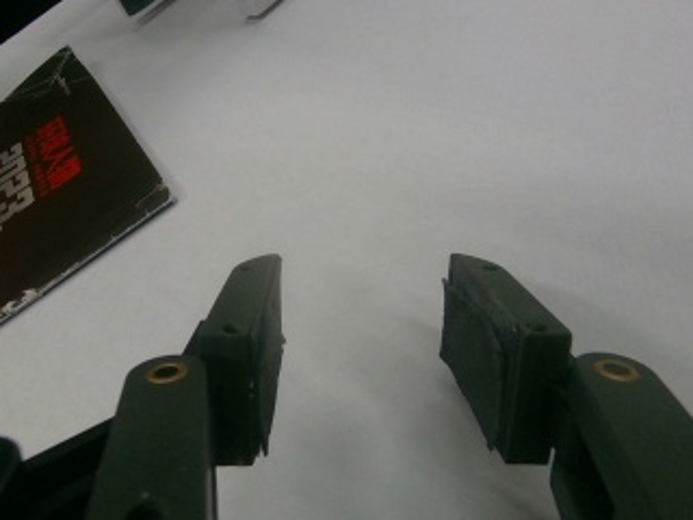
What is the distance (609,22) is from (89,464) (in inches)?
8.39

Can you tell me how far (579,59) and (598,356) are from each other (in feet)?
0.463

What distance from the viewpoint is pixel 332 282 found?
0.145 metres

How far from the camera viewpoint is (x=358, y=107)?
0.195 metres

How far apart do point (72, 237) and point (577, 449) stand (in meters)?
0.200

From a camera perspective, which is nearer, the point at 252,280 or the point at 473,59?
the point at 252,280

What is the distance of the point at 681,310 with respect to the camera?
112mm

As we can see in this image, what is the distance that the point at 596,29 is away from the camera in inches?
7.11

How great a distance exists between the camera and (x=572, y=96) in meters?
0.163

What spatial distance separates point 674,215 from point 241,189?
141mm

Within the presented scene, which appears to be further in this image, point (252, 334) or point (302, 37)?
point (302, 37)

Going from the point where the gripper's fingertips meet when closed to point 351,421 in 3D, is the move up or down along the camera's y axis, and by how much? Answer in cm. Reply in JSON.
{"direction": "down", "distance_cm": 3.4}

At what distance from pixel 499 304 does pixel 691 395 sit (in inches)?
2.21

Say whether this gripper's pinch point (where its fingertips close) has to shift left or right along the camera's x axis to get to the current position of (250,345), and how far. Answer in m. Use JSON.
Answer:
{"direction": "left", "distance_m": 0.017}

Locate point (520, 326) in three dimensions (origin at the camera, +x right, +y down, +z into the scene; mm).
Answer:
(26, 10, 72)

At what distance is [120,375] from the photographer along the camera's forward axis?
147 mm

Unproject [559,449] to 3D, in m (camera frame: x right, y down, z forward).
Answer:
(0.032, 0.028, 0.071)

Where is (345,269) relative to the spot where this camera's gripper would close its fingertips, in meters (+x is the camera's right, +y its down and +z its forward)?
(-0.003, -0.004, 0.034)

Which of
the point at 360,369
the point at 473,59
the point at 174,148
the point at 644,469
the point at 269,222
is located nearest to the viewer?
the point at 644,469

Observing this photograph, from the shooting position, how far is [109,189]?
0.686 feet

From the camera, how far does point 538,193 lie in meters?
0.143

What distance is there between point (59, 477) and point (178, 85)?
241mm

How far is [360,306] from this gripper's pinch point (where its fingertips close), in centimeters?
2.5

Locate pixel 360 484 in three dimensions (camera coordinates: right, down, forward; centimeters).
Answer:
(0.3, 5.2, 10.8)

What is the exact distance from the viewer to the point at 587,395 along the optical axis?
0.064 m

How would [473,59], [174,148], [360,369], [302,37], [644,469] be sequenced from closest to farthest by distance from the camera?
[644,469] < [360,369] < [473,59] < [174,148] < [302,37]

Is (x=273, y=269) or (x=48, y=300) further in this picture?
(x=48, y=300)
